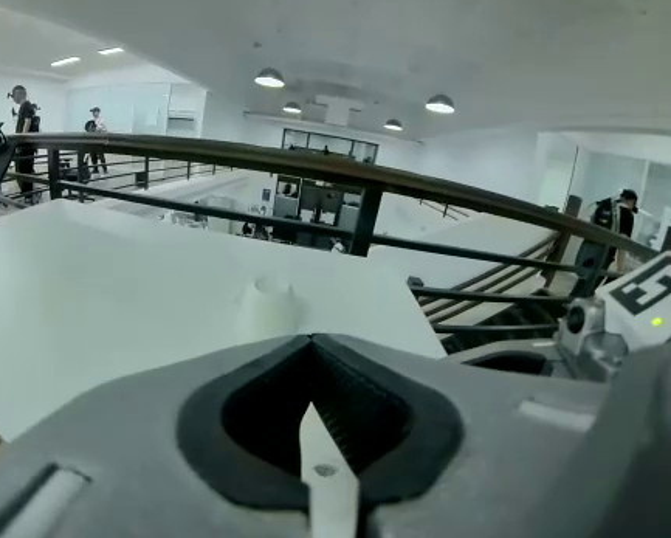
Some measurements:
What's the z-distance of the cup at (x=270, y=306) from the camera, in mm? 309 millimeters
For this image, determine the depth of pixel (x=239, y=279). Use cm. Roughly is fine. 41 centimeters
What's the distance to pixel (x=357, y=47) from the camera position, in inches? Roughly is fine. 118 inches
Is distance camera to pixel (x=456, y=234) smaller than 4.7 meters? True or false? true
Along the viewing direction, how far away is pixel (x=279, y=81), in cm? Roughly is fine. 295 centimeters
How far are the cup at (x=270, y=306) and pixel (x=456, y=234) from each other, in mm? 2617 millimeters
